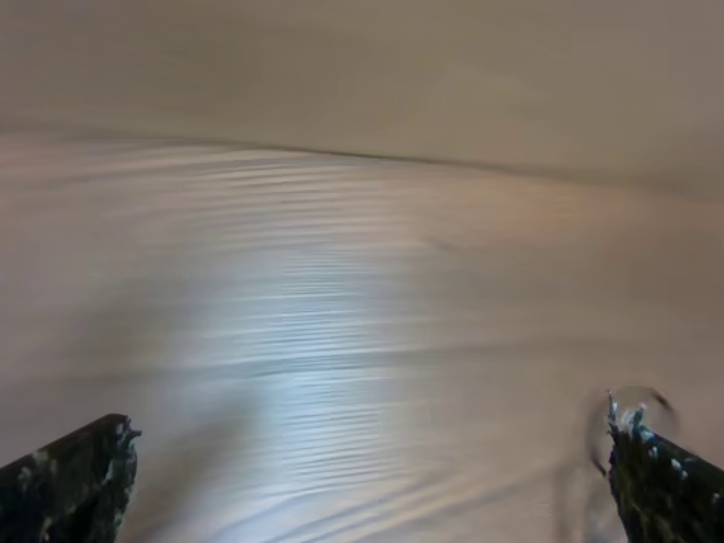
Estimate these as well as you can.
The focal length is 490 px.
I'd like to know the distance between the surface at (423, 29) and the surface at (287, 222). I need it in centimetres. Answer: Roughly 17.1 centimetres.
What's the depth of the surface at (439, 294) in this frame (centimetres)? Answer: It's 40.7 centimetres away.
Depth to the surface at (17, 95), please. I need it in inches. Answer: Somewhere near 11.5 inches.
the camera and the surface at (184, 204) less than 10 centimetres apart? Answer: no
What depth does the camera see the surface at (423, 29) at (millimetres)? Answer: Around 283 millimetres.
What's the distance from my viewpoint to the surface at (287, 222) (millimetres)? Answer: Estimated at 383 millimetres.
